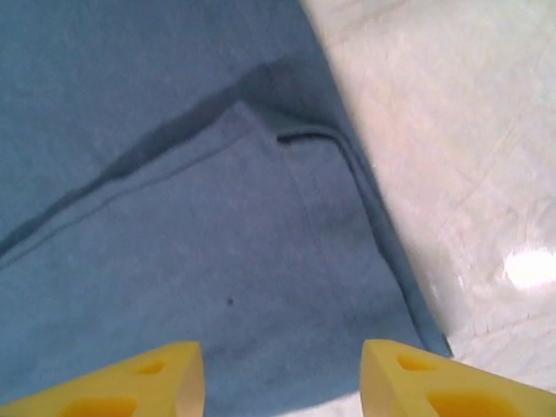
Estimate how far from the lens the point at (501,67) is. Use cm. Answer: 14.2 cm
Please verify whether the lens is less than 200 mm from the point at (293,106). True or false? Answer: true
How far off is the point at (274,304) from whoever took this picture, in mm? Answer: 184 mm
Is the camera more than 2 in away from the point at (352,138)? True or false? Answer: true
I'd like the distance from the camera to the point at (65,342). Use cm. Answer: 20.3 cm
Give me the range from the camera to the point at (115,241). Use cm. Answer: 18.2 cm
